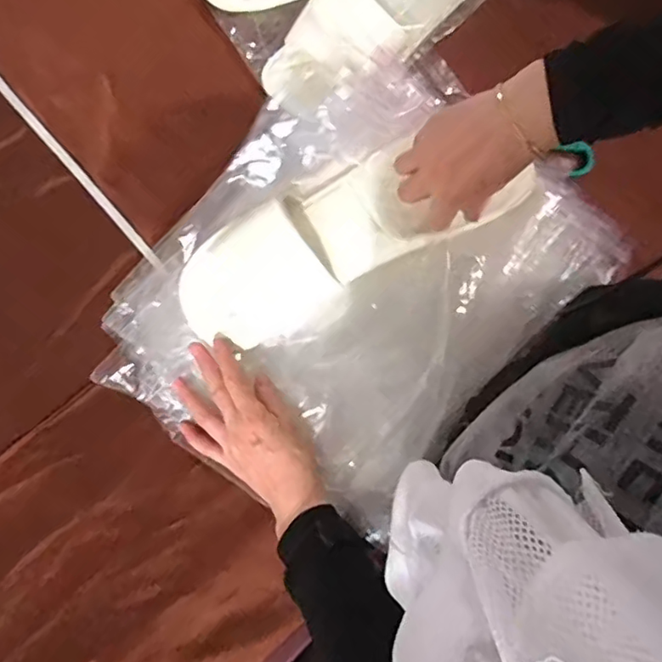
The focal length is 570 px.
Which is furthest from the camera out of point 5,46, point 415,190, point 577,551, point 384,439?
point 5,46

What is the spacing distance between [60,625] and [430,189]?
0.50m

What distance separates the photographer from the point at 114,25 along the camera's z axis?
63.1 centimetres

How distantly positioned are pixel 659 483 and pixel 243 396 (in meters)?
0.36

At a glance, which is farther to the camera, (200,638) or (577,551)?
(200,638)

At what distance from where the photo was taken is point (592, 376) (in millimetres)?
320

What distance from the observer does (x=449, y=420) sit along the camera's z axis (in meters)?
0.53

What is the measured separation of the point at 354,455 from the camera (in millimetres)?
534

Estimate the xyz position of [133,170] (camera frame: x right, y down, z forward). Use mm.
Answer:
(-214, -175, 613)

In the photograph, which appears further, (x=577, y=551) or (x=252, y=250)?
(x=252, y=250)

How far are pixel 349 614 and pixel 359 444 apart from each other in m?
0.14

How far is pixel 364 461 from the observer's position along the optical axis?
1.744 feet

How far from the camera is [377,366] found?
547 millimetres

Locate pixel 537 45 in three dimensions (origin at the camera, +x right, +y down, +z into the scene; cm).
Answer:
(24.4, -33.7, 65.5)

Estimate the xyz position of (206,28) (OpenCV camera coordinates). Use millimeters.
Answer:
(-141, -345, 632)

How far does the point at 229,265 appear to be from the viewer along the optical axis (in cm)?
54.9

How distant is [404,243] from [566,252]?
0.530 feet

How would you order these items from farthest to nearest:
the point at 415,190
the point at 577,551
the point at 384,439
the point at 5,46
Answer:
1. the point at 5,46
2. the point at 384,439
3. the point at 415,190
4. the point at 577,551

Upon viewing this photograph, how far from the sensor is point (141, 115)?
62.4 centimetres

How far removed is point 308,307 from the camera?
0.56 m

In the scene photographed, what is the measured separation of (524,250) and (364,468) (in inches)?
10.17

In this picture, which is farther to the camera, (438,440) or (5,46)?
(5,46)

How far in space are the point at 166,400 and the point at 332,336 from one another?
0.558 ft
